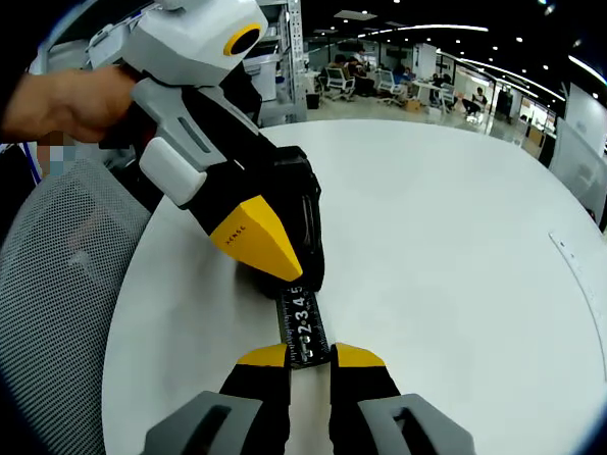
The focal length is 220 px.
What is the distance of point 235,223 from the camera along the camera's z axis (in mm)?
97

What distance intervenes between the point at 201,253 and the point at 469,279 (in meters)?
0.254

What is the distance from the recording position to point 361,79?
3.775 m

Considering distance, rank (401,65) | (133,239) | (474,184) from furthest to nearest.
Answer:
(401,65) → (474,184) → (133,239)

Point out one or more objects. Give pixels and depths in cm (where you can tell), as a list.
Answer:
- mesh chair [65, 284]
- blade [302, 323]: 11.6 cm

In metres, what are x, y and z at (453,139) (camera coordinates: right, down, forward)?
(0.375, -0.230, 0.417)

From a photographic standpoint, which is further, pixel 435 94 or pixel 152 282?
pixel 435 94

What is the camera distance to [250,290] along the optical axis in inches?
6.38

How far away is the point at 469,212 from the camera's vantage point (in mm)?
212

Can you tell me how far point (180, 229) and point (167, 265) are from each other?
0.054 m

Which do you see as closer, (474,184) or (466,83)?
(474,184)

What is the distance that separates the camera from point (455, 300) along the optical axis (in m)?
0.136

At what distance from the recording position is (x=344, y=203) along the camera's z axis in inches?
9.10

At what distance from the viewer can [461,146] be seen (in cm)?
38.5

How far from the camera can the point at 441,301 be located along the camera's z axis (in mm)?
138

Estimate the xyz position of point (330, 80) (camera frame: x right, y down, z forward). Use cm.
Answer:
(53.7, -320.6, 386.7)

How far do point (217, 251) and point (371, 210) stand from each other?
161mm

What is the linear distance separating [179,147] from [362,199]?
0.198 meters
